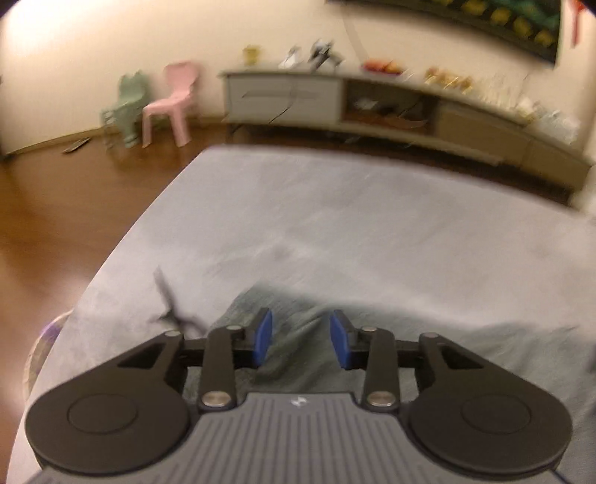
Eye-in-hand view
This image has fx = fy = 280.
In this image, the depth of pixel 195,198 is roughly thirty-four centimetres.
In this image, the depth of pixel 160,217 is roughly thirty-two centimetres.
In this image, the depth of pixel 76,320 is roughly twenty-one centimetres.
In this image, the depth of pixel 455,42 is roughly one hundred eight centimetres.
